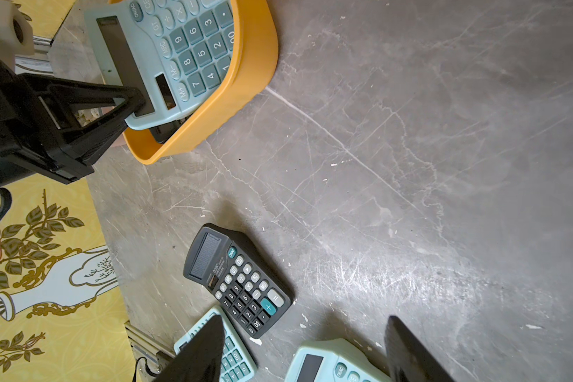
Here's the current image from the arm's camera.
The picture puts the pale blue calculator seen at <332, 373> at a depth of 25.4 centimetres.
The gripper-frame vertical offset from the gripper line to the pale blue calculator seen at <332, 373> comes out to 18.7 centimetres down.
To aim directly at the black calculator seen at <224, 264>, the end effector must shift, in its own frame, down.
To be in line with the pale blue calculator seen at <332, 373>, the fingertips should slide 3.3 centimetres to the right.
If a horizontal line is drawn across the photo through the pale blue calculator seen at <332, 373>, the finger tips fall above it.
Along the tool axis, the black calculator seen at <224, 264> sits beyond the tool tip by 18.6 centimetres.
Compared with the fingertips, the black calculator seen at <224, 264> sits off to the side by 10.6 centimetres to the left.
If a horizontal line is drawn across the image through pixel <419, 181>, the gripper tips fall below it.
